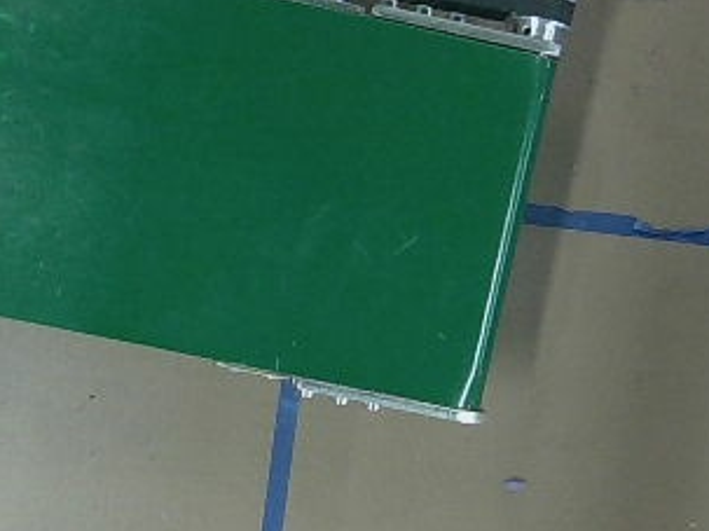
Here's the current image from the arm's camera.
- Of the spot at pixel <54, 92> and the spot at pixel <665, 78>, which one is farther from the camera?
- the spot at pixel <665, 78>
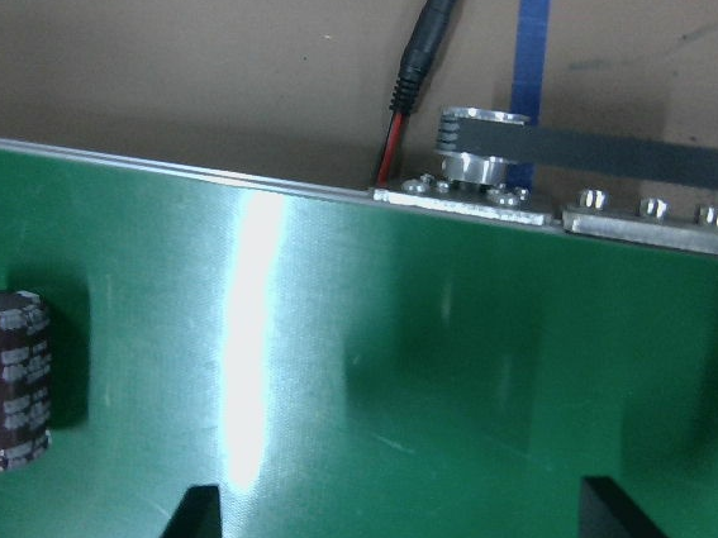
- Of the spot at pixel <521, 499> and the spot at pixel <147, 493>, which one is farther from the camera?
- the spot at pixel <147, 493>
